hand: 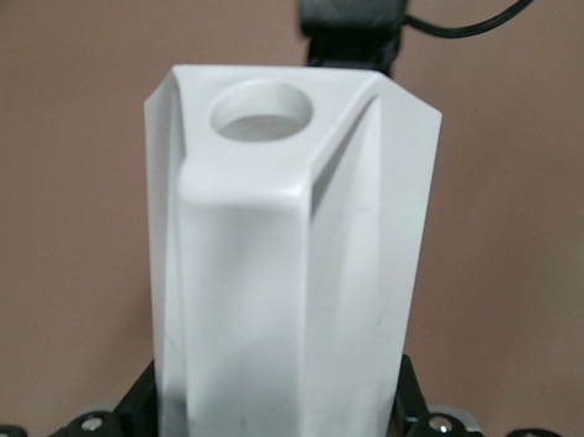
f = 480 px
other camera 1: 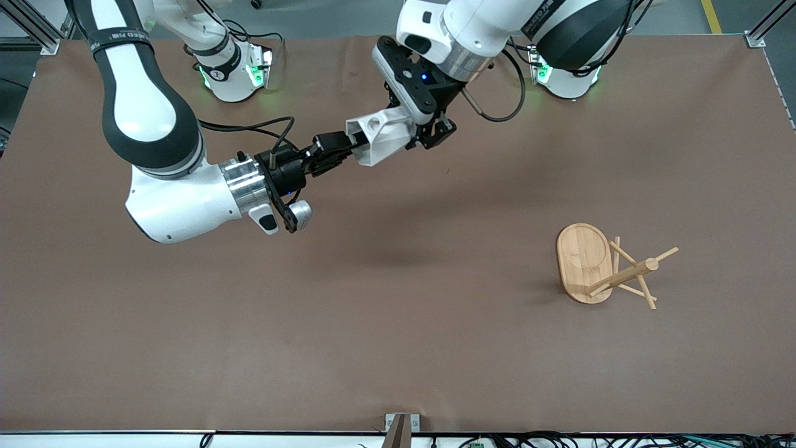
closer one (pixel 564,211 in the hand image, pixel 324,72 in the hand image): pixel 324,72 in the hand image
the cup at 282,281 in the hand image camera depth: 0.102 meters
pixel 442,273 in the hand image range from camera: 0.642 meters
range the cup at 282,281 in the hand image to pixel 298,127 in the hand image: 0.036 meters
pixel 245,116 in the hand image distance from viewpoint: 0.113 meters
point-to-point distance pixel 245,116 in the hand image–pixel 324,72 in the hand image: 0.023 meters
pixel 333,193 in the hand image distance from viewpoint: 0.114 meters
